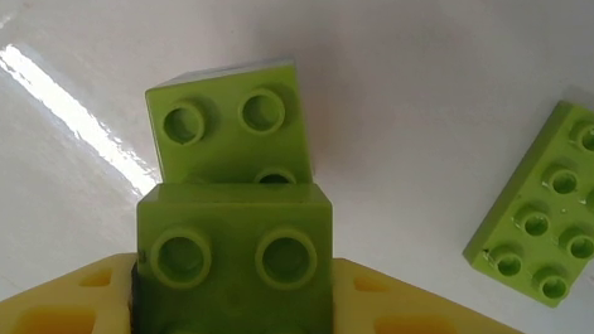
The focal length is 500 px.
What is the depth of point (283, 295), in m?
0.078
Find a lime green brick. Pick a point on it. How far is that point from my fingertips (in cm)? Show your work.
Where the fingertips would meet: at (234, 283), depth ≈ 9.4 cm
Lime green brick: at (233, 301), depth ≈ 7.9 cm
Ahead = object depth - fingertip depth = 7.9 - 9.4 = -1.5 cm
Right of the fingertips ≈ 0.0 cm
Down from the fingertips ≈ -0.2 cm
Total distance = √(ahead² + right² + down²) = √((-1.5)² + 0.0² + (-0.2)²) = 1.5 cm
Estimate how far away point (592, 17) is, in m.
0.159
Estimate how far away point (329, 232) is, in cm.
7.8
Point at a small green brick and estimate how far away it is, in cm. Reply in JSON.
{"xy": [550, 219], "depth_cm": 16.2}
